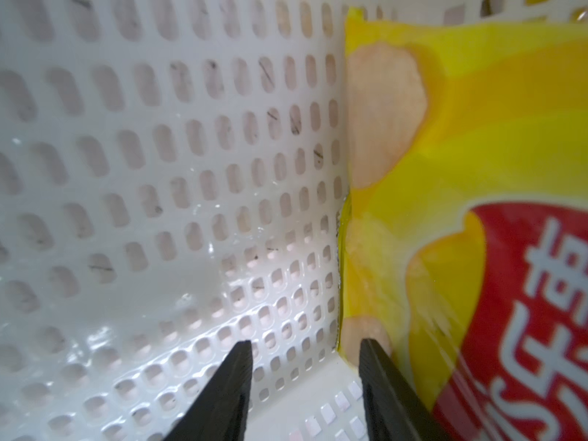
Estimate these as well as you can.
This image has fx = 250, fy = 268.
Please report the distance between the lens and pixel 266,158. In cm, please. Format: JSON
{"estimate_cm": 10.4}
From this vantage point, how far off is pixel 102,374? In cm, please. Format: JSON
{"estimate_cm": 9.7}
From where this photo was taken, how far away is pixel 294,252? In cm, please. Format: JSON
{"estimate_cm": 12.7}
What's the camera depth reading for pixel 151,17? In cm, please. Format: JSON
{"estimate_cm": 7.3}
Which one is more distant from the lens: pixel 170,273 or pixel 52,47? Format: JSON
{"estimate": "pixel 170,273"}
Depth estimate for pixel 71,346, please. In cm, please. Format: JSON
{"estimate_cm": 8.9}
